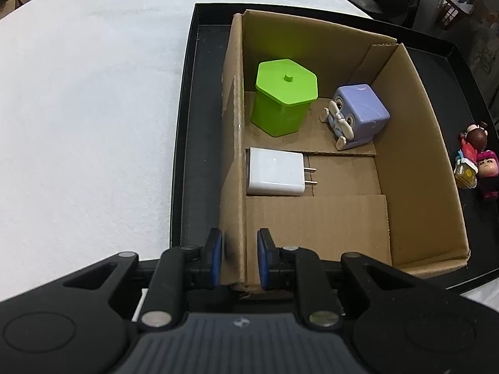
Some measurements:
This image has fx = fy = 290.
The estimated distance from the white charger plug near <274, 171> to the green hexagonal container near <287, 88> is 70 mm.
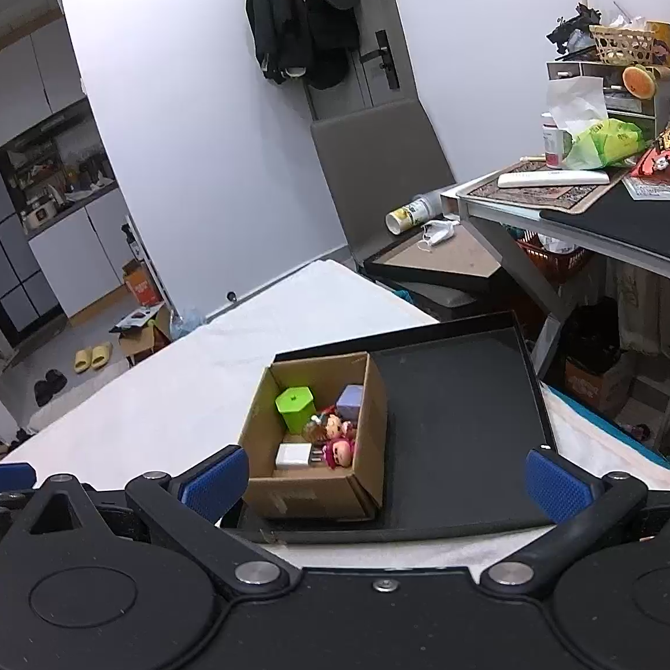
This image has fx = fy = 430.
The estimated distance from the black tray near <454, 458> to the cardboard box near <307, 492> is 199 mm.
